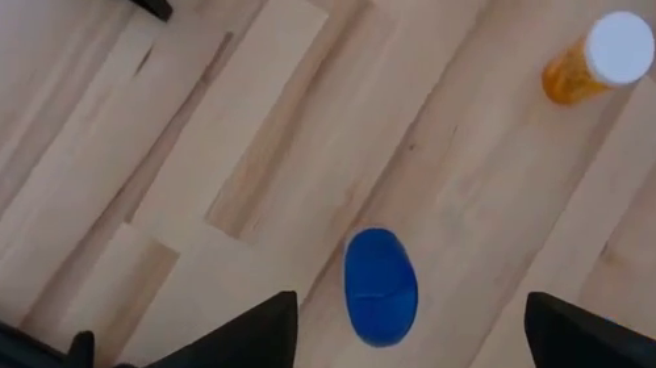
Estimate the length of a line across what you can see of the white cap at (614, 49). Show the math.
Real size ~ 4.7 cm
Opposite edges: (584, 49), (654, 49)
Apparent size = 654 - 584 = 70 px
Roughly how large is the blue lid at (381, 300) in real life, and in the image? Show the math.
Real size ~ 6.8 cm
Opposite edges: (381, 229), (381, 346)
Apparent size = 346 - 229 = 117 px
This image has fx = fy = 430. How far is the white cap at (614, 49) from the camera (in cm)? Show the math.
Depth = focal length * real size / apparent size = 430 * 4.7 / 70 = 28.9 cm
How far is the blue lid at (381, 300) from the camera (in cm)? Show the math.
Depth = focal length * real size / apparent size = 430 * 6.8 / 117 = 25.0 cm
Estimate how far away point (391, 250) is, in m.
0.24
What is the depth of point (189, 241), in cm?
30.7
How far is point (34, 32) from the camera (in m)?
0.29
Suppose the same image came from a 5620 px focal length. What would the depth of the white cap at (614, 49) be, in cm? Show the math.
Depth = focal length * real size / apparent size = 5620 * 4.7 / 70 = 377.3 cm
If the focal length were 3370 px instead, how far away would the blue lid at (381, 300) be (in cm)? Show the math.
Depth = focal length * real size / apparent size = 3370 * 6.8 / 117 = 195.9 cm
